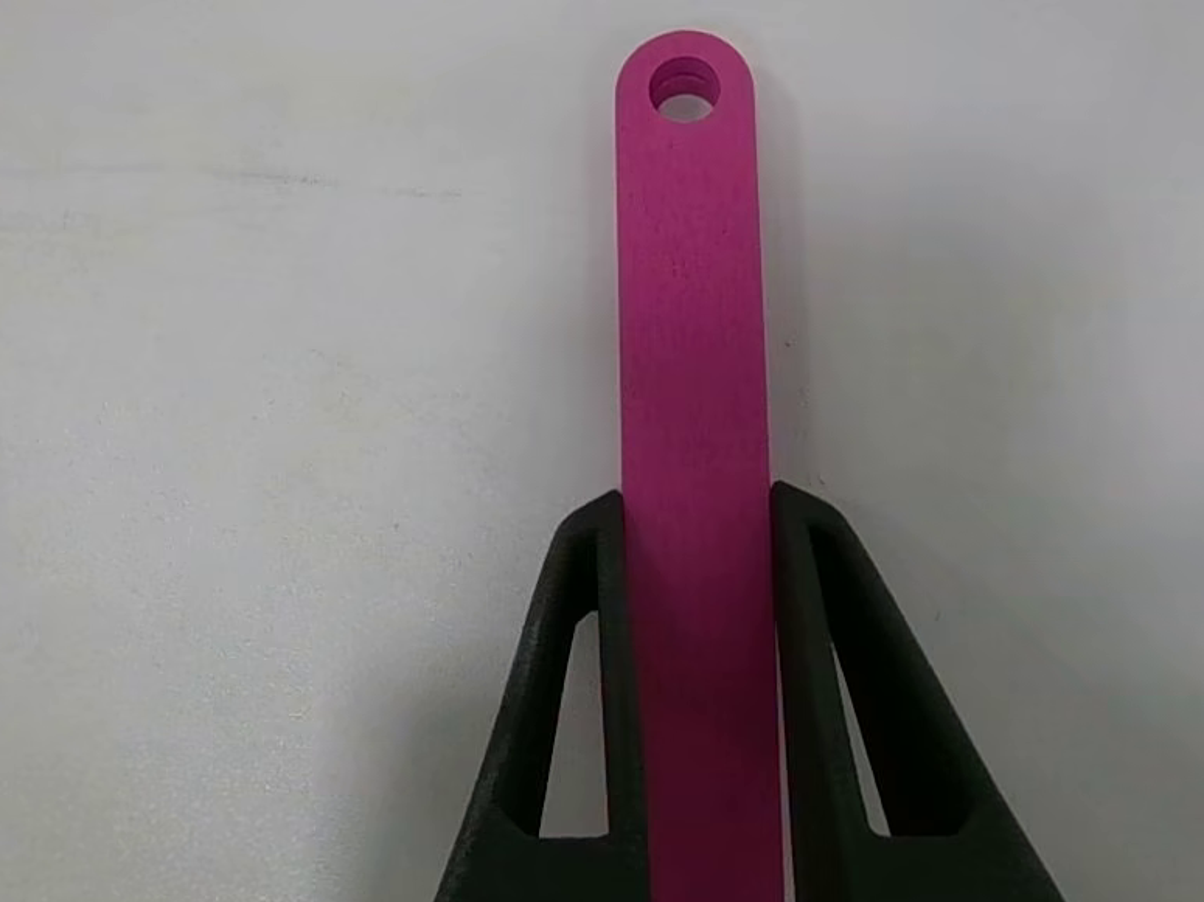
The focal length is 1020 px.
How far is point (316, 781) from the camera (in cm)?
12.2
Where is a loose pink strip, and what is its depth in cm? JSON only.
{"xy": [696, 468], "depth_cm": 11.9}
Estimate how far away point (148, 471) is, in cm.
12.7
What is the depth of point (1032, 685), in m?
0.120
